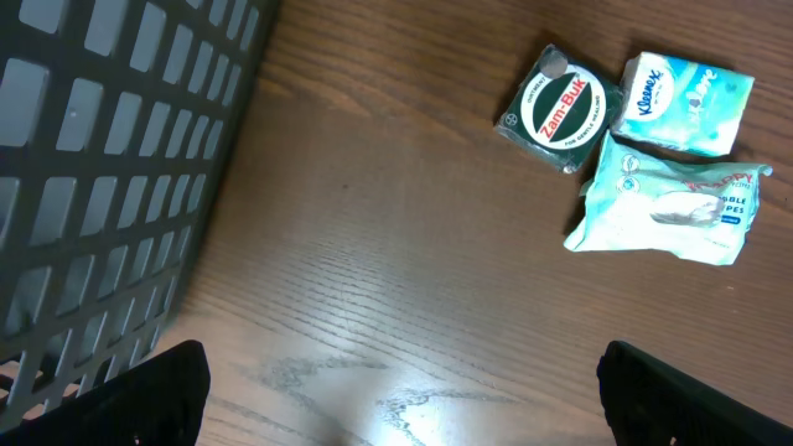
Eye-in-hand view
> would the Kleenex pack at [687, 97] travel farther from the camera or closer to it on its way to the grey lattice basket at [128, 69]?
closer
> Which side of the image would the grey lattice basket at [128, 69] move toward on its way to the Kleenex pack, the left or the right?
right
